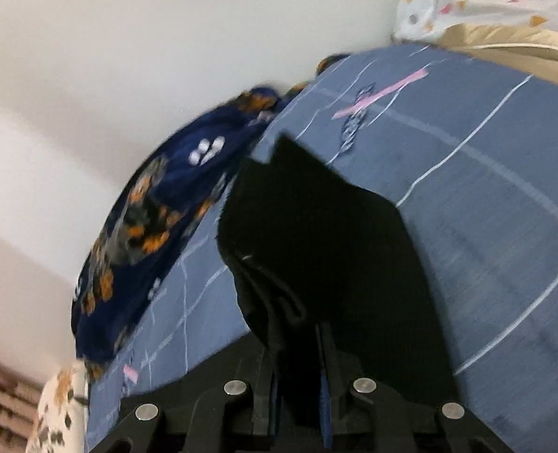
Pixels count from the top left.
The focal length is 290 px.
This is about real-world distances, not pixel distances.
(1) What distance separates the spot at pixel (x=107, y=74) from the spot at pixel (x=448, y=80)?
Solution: approximately 62.8 cm
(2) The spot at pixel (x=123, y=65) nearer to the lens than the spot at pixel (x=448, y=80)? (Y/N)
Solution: N
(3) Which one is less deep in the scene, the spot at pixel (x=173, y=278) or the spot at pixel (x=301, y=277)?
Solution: the spot at pixel (x=301, y=277)
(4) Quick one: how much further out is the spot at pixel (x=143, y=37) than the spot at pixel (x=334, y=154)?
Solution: approximately 16.4 cm
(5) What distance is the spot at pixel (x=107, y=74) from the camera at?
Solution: approximately 49.1 cm
